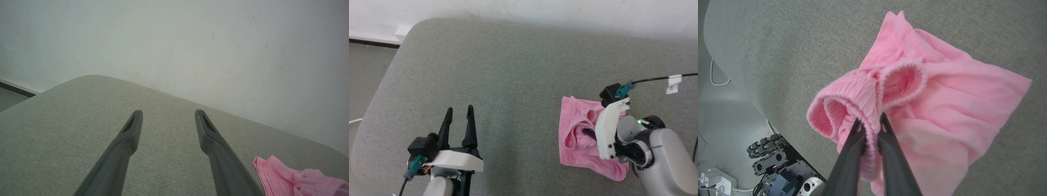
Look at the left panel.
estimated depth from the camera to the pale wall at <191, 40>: 20.3 inches
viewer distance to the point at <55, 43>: 23.8 inches
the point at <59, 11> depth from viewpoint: 21.1 inches
